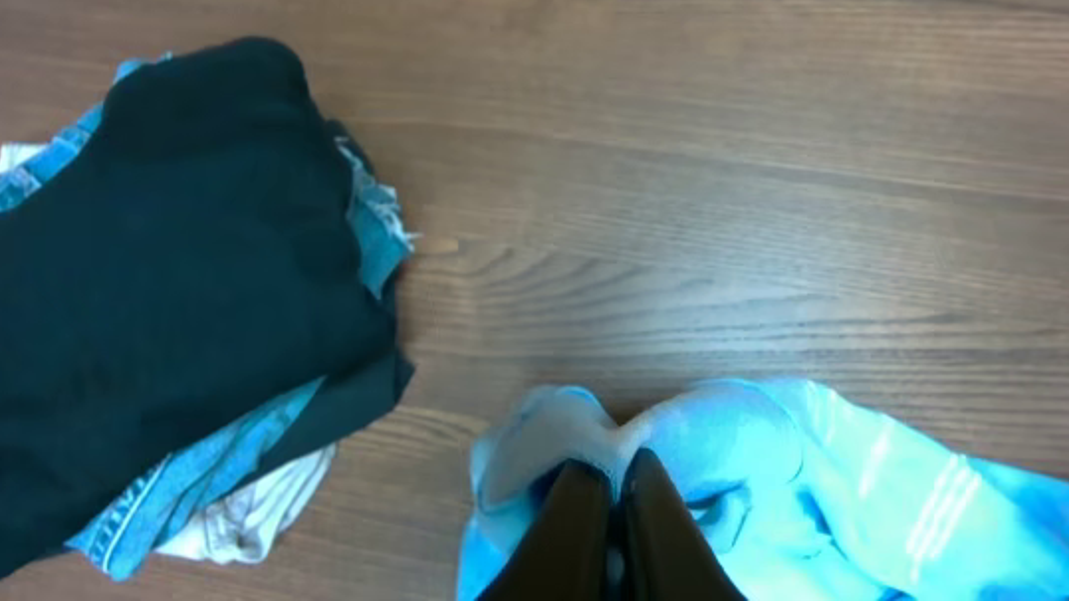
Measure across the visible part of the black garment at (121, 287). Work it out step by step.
True size ≈ 14.0 cm
Edges: (58, 176), (205, 434)
Apparent size = √((205 − 58)² + (434 − 176)²) = 297 px
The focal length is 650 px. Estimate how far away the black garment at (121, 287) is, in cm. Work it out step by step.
Distance from the camera = focal length × true size ÷ apparent size = 650 × 14.0 ÷ 297 = 30.6 cm
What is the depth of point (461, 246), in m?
0.473
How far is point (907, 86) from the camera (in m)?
0.500
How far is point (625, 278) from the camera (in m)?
0.469
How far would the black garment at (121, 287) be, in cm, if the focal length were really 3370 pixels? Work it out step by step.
Distance from the camera = focal length × true size ÷ apparent size = 3370 × 14.0 ÷ 297 = 158.9 cm
